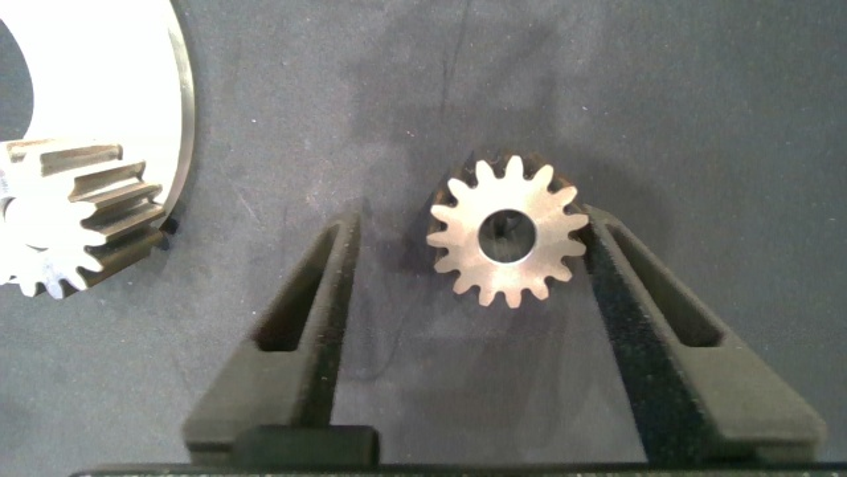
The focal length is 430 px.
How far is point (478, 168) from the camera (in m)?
0.104
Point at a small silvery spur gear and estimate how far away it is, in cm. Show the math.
Pixel: (495, 229)
Endpoints: (502, 292), (514, 155)
Span in pixels = √((514 - 502)² + (292 - 155)²) = 138 px
Physical span ≈ 3.6 cm
Distance from the camera = focal length · physical span / span in pixels = 430 · 3.6 / 138 = 11.2 cm
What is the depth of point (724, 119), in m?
0.121
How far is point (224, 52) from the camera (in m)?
0.124
